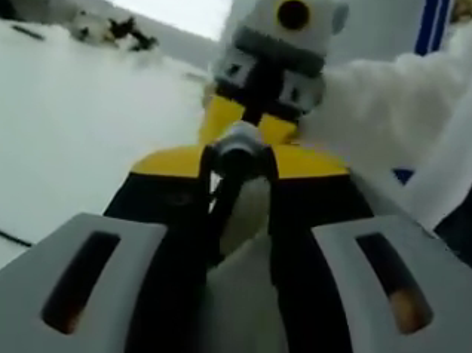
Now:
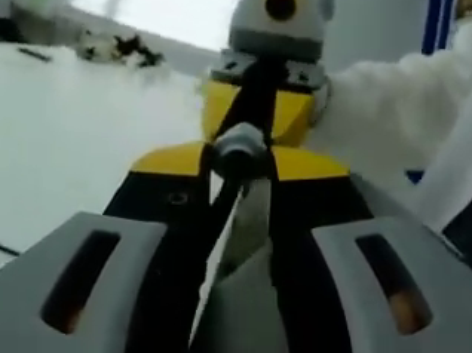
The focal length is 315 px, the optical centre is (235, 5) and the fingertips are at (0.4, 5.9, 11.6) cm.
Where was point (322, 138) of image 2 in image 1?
[316, 132]
